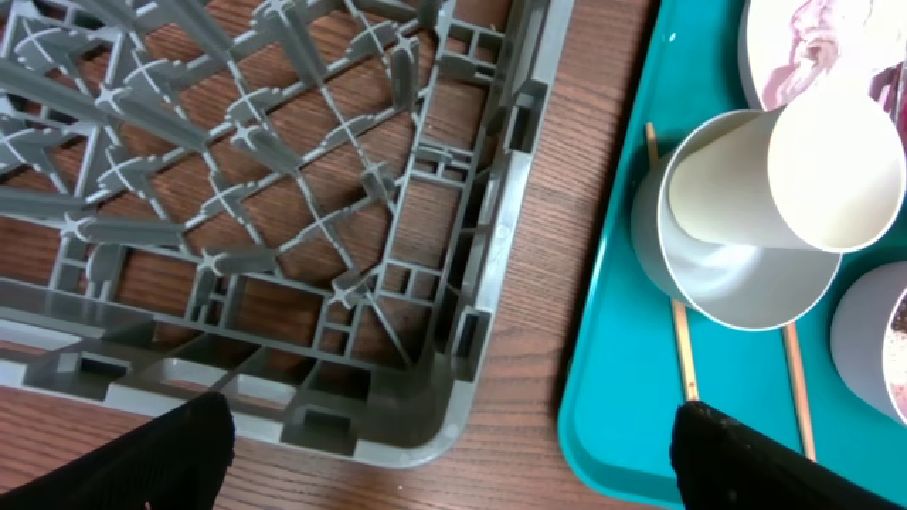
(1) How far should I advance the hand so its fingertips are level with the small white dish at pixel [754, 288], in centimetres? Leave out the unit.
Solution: 17
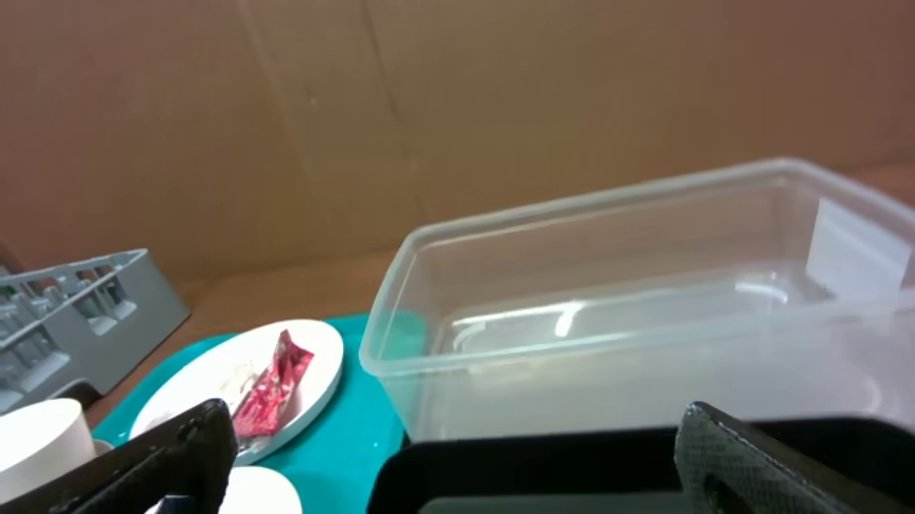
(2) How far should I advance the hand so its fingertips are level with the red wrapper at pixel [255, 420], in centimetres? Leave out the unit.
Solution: 20
